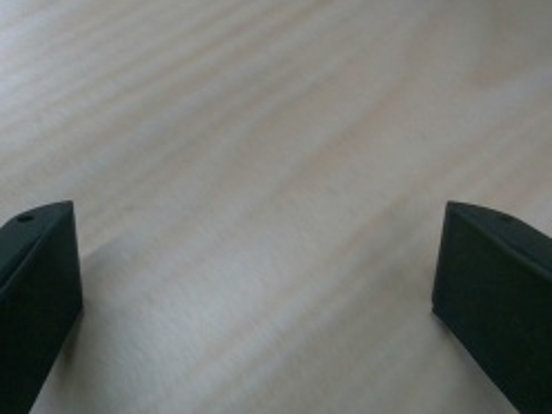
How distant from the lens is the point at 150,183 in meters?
0.115

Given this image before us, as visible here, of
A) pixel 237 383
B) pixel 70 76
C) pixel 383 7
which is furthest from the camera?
pixel 383 7

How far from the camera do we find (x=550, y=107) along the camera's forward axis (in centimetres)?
14.2

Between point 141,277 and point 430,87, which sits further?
point 430,87

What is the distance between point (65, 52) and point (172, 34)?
1.23 inches

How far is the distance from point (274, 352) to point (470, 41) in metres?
0.111

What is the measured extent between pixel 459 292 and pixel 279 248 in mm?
39

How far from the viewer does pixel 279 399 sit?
9.6 centimetres

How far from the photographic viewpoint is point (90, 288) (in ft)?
0.333

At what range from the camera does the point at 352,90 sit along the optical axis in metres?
0.137

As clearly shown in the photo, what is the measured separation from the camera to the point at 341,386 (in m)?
0.099

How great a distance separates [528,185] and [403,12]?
0.215 feet

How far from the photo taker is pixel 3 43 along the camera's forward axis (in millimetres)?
131

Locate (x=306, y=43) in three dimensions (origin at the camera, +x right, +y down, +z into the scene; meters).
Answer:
(0.008, -0.048, 0.143)

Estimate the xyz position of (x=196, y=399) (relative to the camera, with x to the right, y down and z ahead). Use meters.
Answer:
(-0.016, 0.038, 0.094)

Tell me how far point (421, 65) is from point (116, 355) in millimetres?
113

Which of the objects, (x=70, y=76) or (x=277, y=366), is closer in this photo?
(x=277, y=366)

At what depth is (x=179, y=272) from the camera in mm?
106

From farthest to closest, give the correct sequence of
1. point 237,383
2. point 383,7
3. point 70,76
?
1. point 383,7
2. point 70,76
3. point 237,383

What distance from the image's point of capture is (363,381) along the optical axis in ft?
0.328

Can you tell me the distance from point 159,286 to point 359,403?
0.047m

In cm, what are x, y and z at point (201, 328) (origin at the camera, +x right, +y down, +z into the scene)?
(-1.6, 2.5, 10.1)

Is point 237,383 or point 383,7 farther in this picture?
point 383,7
